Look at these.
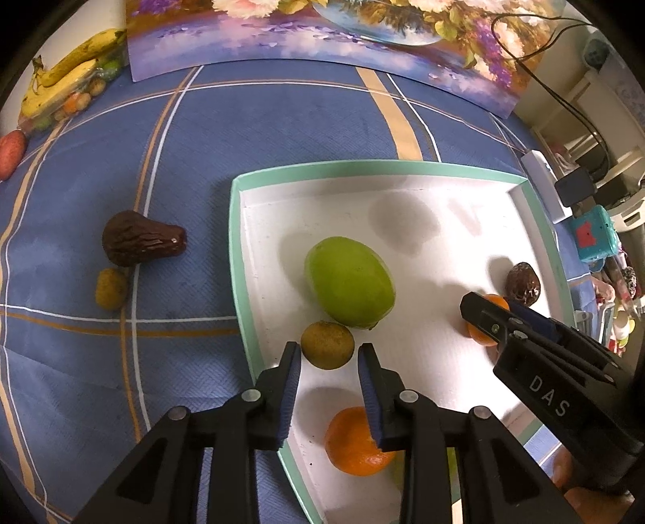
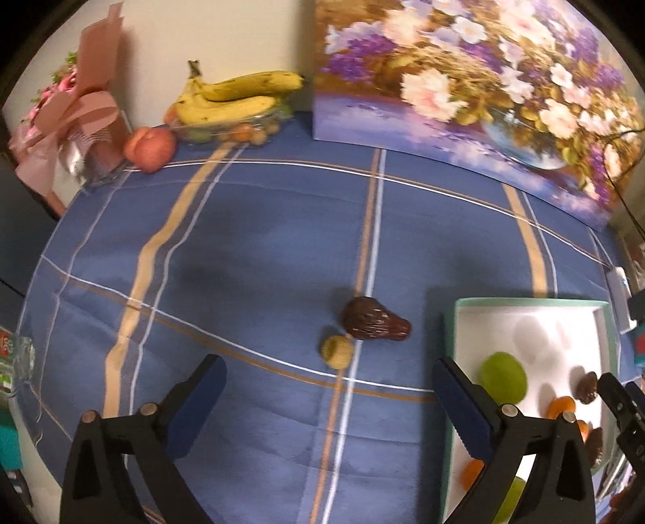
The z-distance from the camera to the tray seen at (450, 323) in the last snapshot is 7.0 in.
